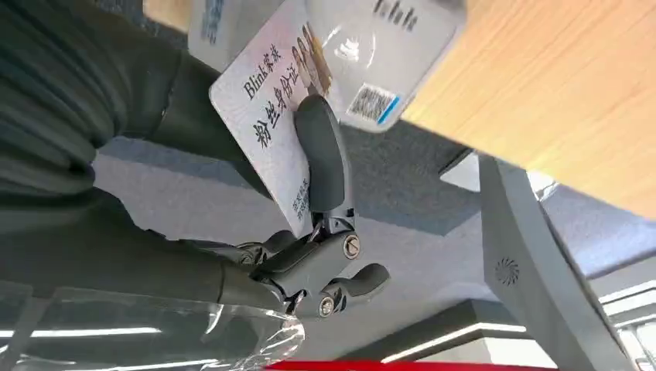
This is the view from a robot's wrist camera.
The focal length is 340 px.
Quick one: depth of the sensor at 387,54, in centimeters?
Somewhere near 17.2 centimeters.
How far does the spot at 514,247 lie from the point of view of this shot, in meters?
About 1.129 meters from the camera.
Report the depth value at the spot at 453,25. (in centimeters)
16.2 centimeters from the camera.
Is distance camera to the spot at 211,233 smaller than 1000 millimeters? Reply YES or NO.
NO
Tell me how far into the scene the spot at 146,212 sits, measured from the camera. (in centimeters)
Its depth is about 152.9 centimeters.
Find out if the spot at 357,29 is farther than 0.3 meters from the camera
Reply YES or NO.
NO
